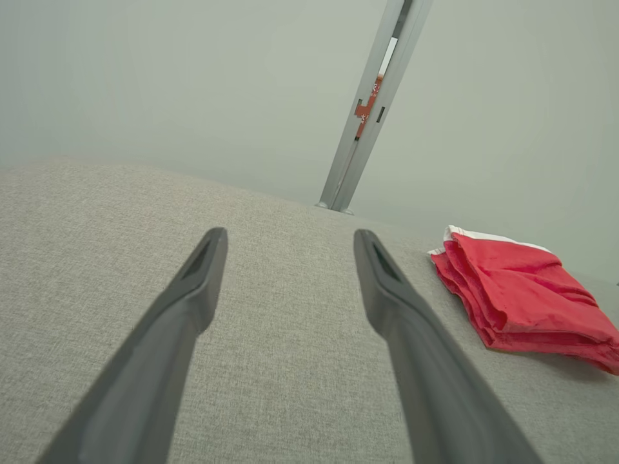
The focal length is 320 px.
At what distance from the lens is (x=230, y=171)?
75.5 cm

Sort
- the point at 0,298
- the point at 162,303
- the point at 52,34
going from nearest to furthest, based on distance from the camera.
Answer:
the point at 162,303
the point at 0,298
the point at 52,34

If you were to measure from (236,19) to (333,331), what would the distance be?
2.060ft

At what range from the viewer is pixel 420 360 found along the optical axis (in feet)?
0.220

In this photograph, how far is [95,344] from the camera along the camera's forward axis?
0.193m

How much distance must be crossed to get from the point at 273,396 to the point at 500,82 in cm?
78.0

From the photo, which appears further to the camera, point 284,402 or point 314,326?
point 314,326

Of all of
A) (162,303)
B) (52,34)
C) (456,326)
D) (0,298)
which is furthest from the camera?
(52,34)

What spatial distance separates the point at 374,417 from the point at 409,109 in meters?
0.656

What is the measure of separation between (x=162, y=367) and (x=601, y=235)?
3.966ft

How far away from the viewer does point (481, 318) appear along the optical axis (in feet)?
1.025

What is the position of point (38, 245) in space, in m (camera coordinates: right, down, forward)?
(-0.233, 0.012, 0.243)

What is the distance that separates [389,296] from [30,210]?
0.360 metres

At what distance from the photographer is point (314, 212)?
458mm

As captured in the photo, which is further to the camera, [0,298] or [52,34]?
[52,34]

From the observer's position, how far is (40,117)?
0.654 m

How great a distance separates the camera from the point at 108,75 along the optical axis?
624 millimetres

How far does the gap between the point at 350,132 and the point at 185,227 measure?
516mm

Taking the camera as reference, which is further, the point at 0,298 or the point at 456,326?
the point at 456,326

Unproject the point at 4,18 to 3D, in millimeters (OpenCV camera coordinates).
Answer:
(-637, -449, 547)

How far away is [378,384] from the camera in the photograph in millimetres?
236

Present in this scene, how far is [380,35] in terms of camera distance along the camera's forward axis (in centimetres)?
63.0

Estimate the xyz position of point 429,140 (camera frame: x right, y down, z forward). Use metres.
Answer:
(0.277, -0.213, 0.748)
